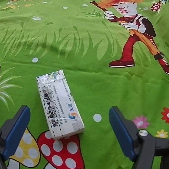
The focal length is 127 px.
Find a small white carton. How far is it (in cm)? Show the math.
Position in the image: (60, 104)
Edge pixels: (43, 110), (74, 100)
Apparent size = √((74 - 43)² + (110 - 100)²) = 33 px
Real size ≈ 3.3 cm
Distance = focal length × real size / apparent size = 127 × 3.3 / 33 = 12.7 cm
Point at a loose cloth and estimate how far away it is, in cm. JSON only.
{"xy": [68, 43], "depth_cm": 20.8}
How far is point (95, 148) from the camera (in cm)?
11.8
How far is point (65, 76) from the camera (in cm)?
17.3
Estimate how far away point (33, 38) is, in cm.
22.1
